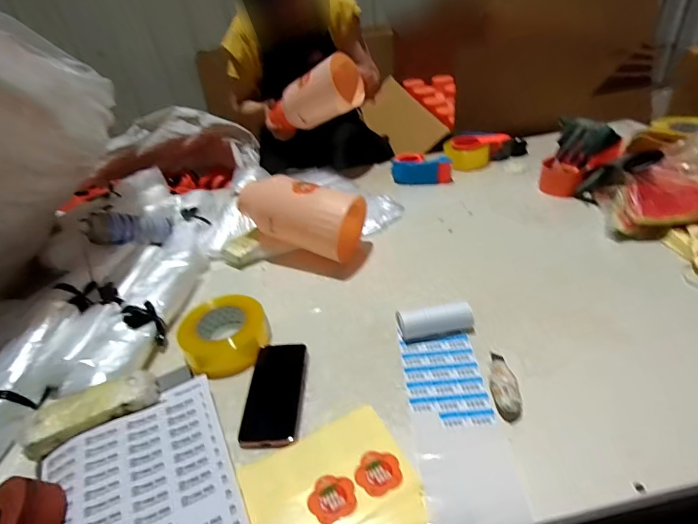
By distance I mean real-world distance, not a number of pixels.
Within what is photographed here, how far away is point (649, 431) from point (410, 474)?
11.63 inches

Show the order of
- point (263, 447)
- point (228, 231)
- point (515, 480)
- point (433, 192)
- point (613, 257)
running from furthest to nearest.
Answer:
point (433, 192)
point (228, 231)
point (613, 257)
point (263, 447)
point (515, 480)

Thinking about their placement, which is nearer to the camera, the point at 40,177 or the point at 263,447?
the point at 263,447

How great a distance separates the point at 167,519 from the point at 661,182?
3.287ft

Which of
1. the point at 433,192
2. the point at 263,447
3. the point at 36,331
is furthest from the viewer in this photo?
the point at 433,192

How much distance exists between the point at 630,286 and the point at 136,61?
102.75 inches

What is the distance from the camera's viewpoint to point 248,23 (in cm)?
123.8

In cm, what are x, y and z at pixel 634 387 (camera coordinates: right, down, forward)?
(37.7, 16.5, 55.5)

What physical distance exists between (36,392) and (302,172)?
75.0 cm

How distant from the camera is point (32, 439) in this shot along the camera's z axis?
1.676 feet

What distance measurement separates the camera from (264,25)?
1244 millimetres

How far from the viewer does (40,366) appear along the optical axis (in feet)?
2.08

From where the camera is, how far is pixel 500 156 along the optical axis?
1.15 m

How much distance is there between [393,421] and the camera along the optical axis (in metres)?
0.55

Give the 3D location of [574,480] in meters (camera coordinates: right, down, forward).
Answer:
(0.257, 0.249, 0.479)

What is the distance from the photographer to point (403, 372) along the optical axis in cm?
61.9

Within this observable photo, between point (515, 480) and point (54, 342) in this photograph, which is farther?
point (54, 342)

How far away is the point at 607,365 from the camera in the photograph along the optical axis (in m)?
0.58

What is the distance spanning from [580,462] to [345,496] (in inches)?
10.91

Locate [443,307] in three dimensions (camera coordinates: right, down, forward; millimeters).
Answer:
(150, 72, 665)

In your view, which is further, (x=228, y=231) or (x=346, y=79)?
(x=346, y=79)

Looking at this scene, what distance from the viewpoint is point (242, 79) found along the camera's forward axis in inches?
51.92

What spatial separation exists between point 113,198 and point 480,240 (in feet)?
3.03
